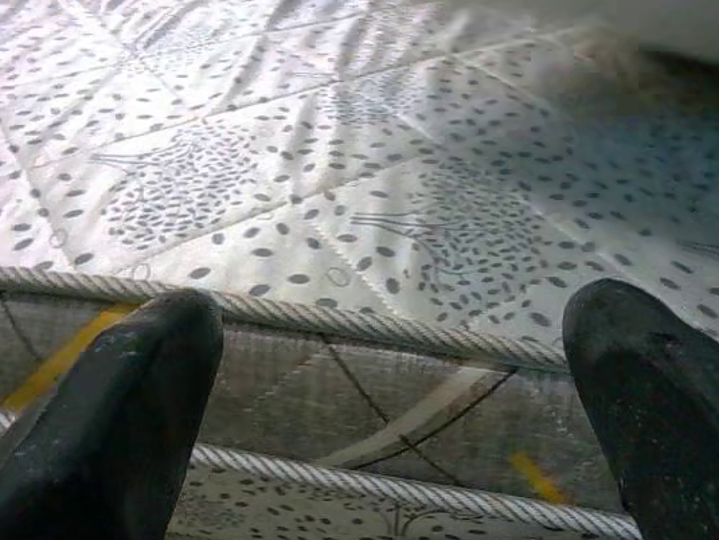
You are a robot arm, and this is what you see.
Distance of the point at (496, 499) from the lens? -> ~22.9 cm.
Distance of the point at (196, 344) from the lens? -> ~8.9 cm.
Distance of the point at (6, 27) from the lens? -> ~42.7 cm.
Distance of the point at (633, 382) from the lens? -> ~7.5 cm.
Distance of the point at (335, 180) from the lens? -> ~28.7 cm.
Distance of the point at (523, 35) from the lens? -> ~45.3 cm.
